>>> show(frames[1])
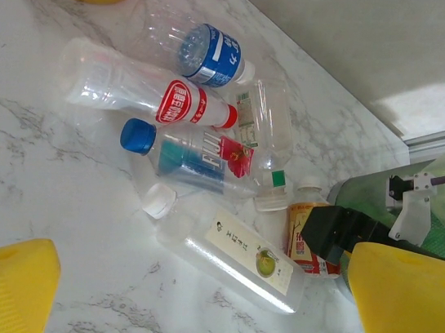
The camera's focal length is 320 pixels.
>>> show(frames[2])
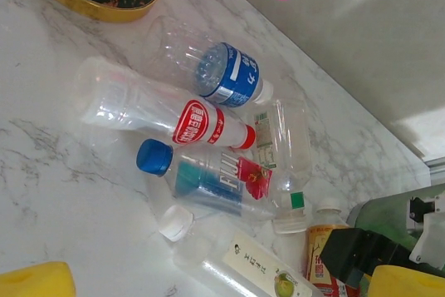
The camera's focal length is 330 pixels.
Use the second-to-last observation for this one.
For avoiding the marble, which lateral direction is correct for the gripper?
right
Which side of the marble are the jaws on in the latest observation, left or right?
right
